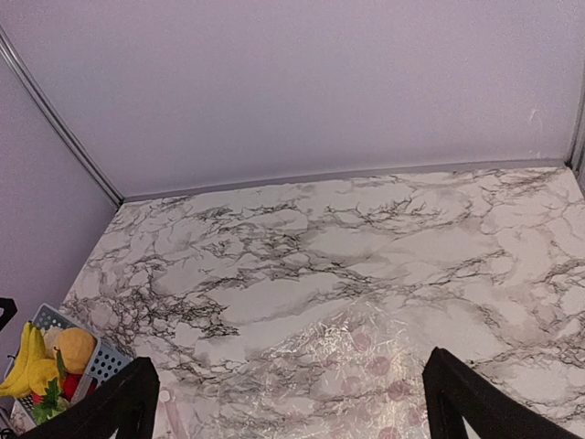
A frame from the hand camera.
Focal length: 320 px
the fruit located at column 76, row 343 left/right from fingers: left 32 cm
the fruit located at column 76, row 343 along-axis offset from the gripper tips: 19 cm
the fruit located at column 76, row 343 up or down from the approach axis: down
